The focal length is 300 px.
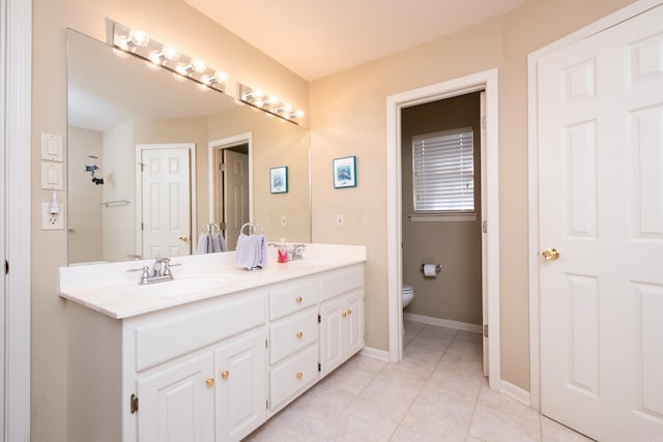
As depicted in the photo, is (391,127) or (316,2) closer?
(316,2)

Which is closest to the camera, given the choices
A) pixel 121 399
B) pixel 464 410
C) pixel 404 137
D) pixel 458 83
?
pixel 121 399

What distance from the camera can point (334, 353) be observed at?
6.65 ft

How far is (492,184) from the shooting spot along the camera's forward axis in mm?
1896

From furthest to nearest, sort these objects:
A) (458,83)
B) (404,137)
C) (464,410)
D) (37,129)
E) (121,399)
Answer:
(404,137) > (458,83) > (464,410) > (37,129) > (121,399)

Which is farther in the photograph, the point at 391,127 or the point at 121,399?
the point at 391,127

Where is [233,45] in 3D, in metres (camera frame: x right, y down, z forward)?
(-0.67, -1.21, 2.04)

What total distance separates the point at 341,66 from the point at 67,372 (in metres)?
2.60

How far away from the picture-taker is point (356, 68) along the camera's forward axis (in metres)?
2.48

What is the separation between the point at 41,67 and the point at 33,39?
0.34 feet

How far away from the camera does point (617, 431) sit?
4.57ft

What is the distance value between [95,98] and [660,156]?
8.45ft

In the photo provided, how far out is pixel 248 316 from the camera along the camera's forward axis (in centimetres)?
141

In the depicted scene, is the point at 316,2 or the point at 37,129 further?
the point at 316,2

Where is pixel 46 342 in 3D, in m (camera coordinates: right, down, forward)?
(-1.19, 0.50, 1.23)

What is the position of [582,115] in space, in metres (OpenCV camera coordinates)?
(1.27, -0.53, 1.50)

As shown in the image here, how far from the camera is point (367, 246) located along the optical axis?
241 cm

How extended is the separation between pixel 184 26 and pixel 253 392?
2.06m

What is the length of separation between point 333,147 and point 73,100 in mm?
1711

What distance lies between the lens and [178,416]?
114 centimetres

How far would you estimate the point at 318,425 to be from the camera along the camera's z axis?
1583 millimetres

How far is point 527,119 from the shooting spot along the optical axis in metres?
1.75

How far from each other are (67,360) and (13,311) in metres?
0.30
